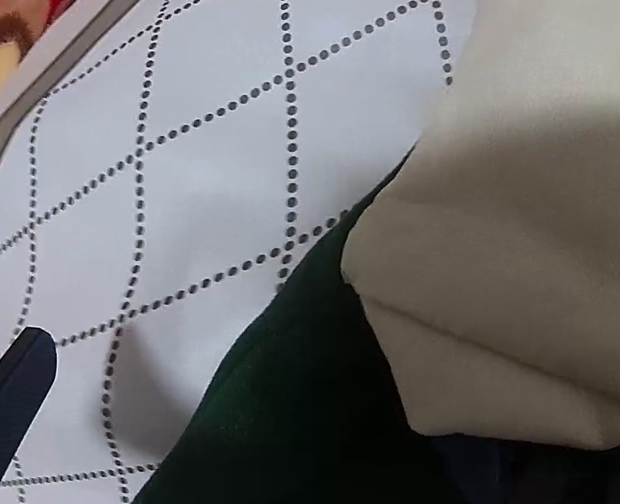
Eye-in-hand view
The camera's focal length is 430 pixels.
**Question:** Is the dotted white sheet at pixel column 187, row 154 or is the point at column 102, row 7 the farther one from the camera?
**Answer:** It would be the point at column 102, row 7.

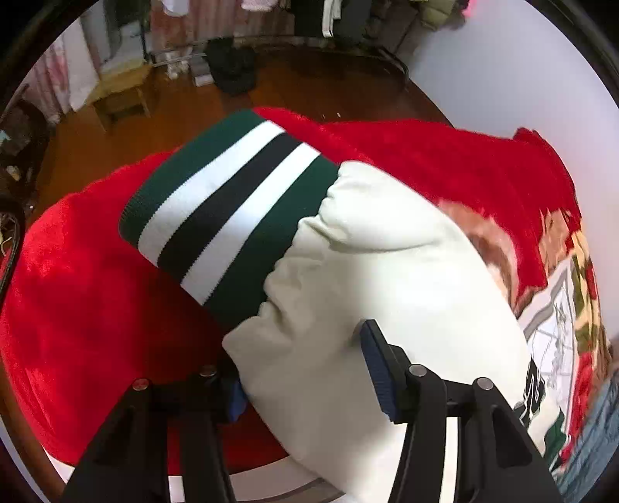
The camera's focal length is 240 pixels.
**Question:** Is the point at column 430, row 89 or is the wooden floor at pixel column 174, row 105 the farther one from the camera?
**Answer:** It would be the point at column 430, row 89.

